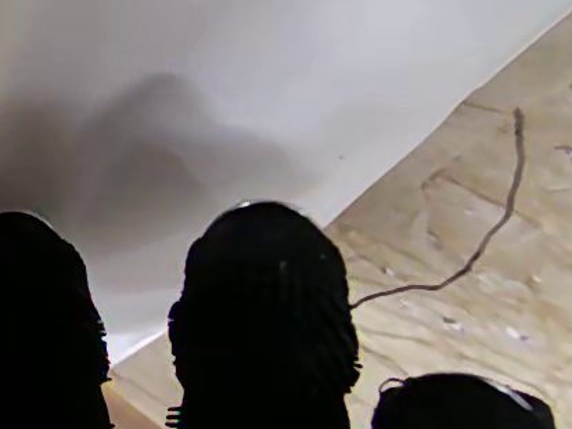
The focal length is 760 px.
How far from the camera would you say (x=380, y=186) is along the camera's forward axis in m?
0.232

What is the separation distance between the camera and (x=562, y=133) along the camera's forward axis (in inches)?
7.59

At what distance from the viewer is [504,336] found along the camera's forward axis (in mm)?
248

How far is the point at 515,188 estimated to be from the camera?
0.210 meters

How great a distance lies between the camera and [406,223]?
0.783 ft

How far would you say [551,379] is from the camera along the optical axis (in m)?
0.248
